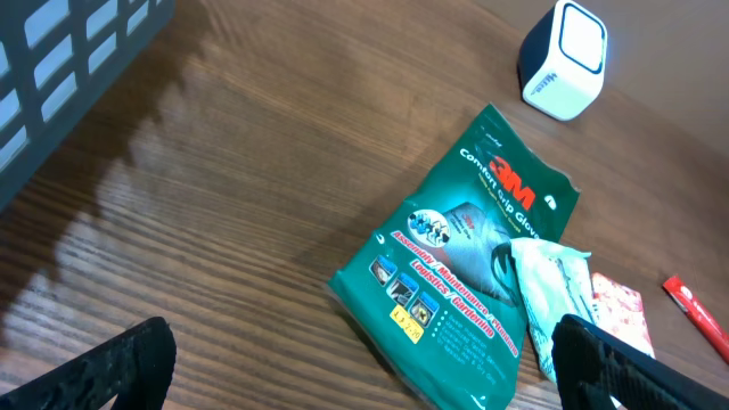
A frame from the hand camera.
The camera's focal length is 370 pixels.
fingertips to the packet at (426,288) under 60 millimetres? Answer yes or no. no
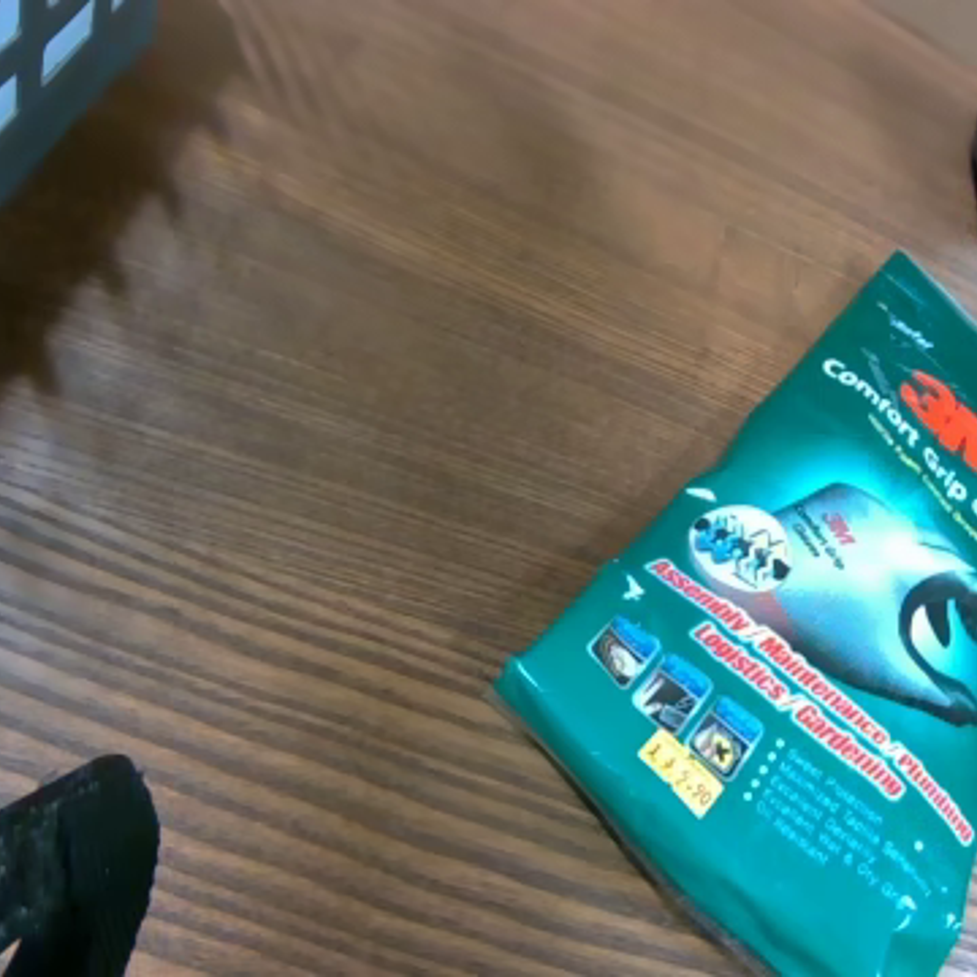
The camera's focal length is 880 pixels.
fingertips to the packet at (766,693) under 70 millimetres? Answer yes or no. no
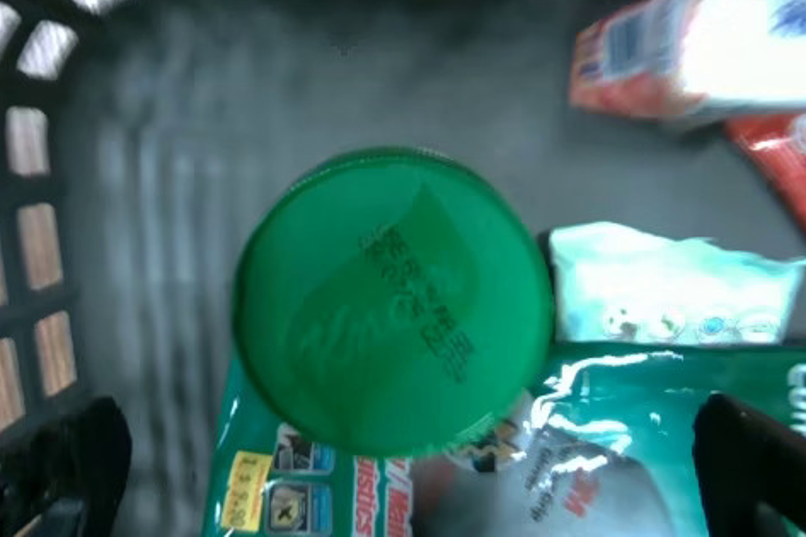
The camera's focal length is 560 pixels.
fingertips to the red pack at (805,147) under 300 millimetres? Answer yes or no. yes
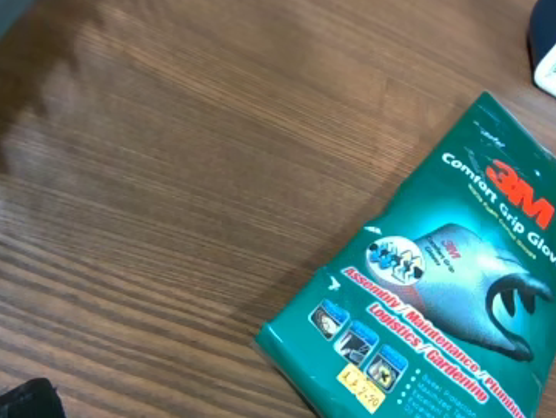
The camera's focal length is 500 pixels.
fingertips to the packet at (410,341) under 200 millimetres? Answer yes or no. yes
